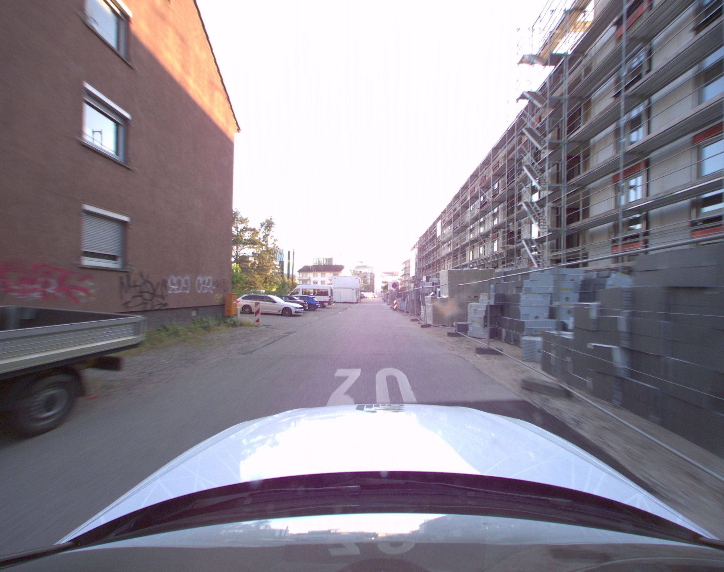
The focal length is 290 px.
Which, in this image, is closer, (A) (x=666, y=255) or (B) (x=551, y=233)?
(A) (x=666, y=255)

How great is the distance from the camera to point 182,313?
10726 mm

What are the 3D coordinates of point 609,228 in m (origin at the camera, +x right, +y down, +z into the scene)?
(10.55, -2.44, 12.08)

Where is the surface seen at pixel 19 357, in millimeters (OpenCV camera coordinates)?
(-3532, 738, 3212)

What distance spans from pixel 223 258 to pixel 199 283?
2.11 meters

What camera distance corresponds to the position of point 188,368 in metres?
6.49

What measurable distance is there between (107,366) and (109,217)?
204 inches

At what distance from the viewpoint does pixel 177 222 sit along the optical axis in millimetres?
10388

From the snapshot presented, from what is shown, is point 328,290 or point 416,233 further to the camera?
point 416,233

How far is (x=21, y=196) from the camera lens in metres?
5.89

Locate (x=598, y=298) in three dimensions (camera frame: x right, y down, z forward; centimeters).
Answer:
(358, 19, 427)

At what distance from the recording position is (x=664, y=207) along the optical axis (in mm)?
9691

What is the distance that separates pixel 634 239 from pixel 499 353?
840 centimetres

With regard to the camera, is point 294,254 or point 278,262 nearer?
point 294,254

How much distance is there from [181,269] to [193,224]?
1806 mm

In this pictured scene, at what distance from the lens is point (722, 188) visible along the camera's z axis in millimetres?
7843

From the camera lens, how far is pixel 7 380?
131 inches

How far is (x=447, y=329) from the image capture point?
520 inches

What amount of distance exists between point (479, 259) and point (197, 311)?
21678mm

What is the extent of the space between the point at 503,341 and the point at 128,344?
9738mm

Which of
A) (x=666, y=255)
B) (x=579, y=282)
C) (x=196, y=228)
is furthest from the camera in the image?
(x=196, y=228)

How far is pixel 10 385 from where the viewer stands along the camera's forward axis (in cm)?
330

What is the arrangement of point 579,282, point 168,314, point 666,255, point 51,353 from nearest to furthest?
point 666,255
point 51,353
point 579,282
point 168,314
